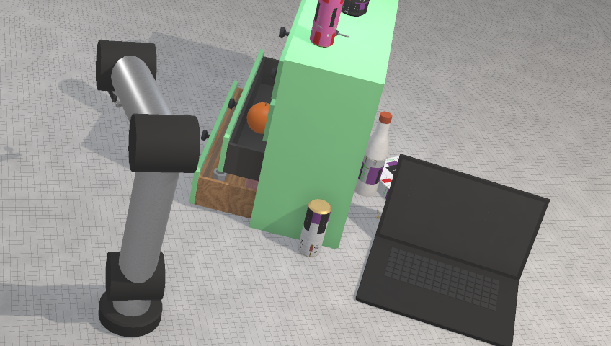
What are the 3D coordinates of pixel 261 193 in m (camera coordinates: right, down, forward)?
(-0.100, 0.047, 2.252)

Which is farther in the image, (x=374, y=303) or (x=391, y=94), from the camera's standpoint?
(x=391, y=94)

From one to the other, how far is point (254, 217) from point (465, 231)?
19.54 inches

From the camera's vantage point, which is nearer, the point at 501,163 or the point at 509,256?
the point at 509,256

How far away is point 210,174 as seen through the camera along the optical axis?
2.427 meters

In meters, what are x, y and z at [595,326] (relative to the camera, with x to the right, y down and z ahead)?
(0.669, 0.353, 2.268)

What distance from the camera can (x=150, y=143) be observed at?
5.212 ft

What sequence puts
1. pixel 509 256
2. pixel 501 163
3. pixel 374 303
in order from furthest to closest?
1. pixel 501 163
2. pixel 509 256
3. pixel 374 303

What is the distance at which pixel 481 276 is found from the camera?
2.313 metres

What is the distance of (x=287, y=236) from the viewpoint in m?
2.310

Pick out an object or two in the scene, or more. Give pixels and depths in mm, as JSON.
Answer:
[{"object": "bottle", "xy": [374, 158], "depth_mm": 2436}]

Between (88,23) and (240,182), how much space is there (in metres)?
0.860

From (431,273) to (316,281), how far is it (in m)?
0.280

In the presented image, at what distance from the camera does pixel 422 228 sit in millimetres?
2329

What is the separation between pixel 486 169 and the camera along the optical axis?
2.723 m

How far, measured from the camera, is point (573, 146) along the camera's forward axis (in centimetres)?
292.2

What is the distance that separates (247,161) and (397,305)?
0.466 metres

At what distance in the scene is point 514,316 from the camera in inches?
87.36
